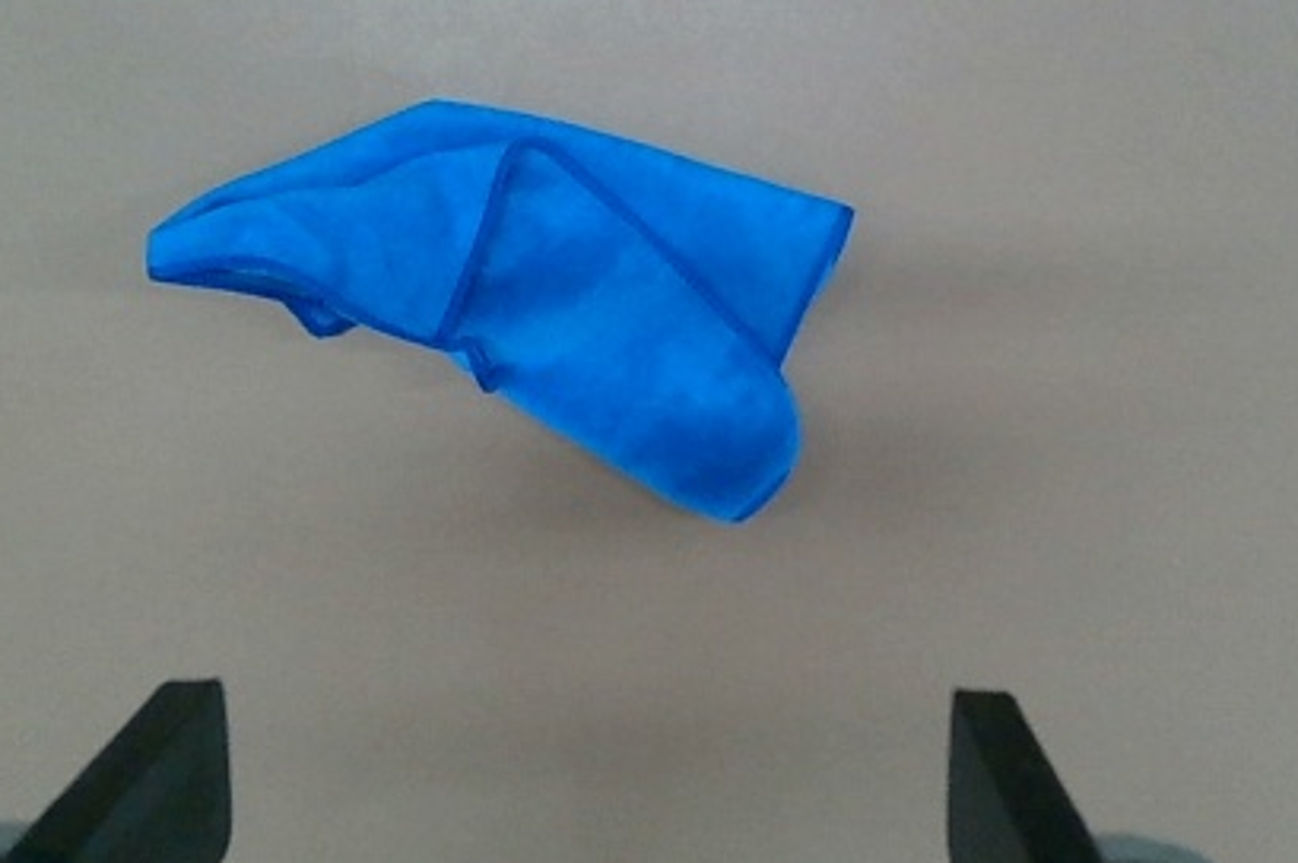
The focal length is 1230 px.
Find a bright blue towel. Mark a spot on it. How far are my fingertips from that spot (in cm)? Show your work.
Where the fingertips would meet: pixel (600, 715), depth ≈ 16.4 cm
Bright blue towel: pixel (620, 287), depth ≈ 53.0 cm
Forward = object depth - fingertip depth = 53.0 - 16.4 = 36.6 cm
Right of the fingertips ≈ -1.5 cm
Down from the fingertips ≈ -5.2 cm
Distance = sqrt(forward^2 + right^2 + down^2) = sqrt(36.6^2 + (-1.5)^2 + (-5.2)^2) = 37.0 cm
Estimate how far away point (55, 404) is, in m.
0.540
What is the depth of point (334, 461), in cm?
54.7
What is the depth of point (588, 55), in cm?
52.1
